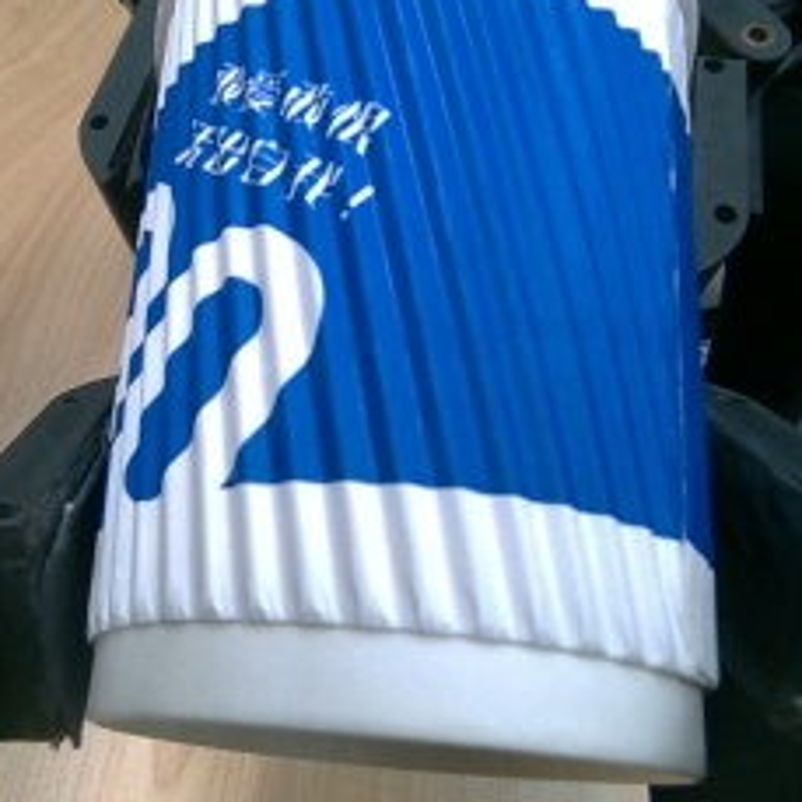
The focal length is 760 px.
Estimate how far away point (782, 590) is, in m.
0.073
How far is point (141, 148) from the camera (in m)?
0.112
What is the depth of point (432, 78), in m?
0.064
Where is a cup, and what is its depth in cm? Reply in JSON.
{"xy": [408, 572], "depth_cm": 5.4}
